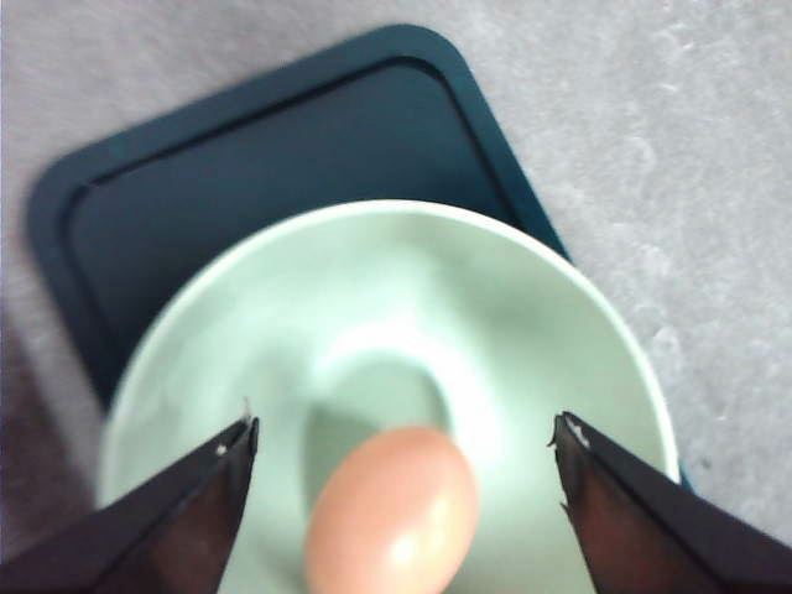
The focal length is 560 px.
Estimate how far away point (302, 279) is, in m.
0.161
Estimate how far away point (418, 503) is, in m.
0.157
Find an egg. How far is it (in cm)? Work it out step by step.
Location: (391, 529)
Endpoints: (313, 510), (477, 510)
Span in pixels = 477 − 313 = 164 px
Physical span ≈ 4.8 cm
Depth = focal length × physical span / span in pixels = 560 × 4.8 / 164 = 16.4 cm
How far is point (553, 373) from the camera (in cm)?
16.9
